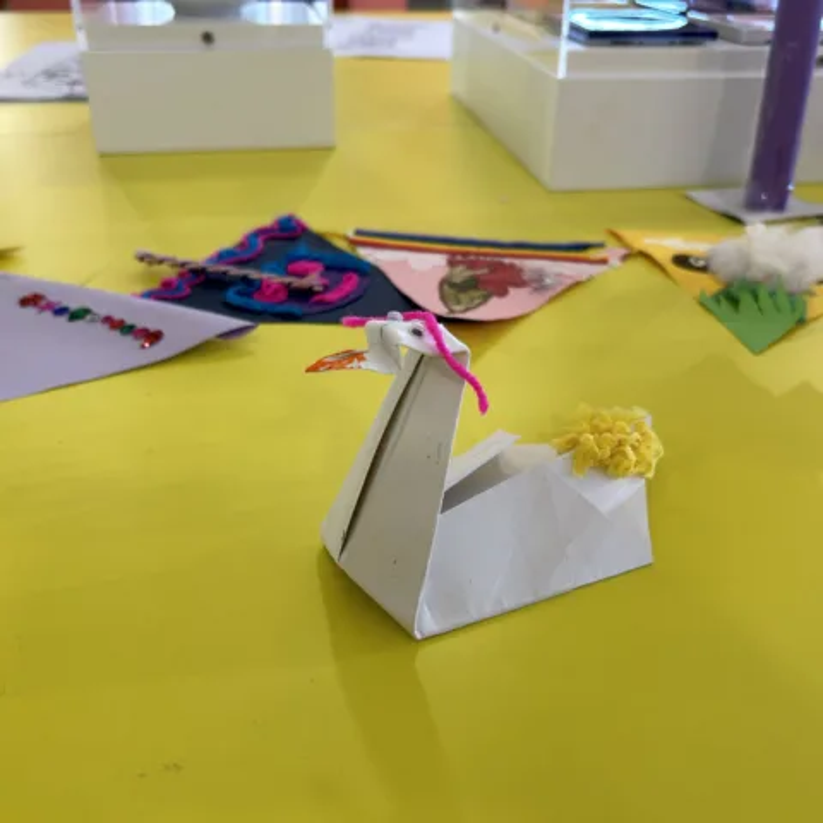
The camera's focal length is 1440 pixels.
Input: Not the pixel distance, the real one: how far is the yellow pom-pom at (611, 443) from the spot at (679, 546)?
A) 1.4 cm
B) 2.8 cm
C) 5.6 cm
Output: C
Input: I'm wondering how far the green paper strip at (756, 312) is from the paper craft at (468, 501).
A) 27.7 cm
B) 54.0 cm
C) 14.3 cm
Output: A
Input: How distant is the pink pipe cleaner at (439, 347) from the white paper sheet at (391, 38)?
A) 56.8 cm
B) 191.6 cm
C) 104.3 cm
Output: C
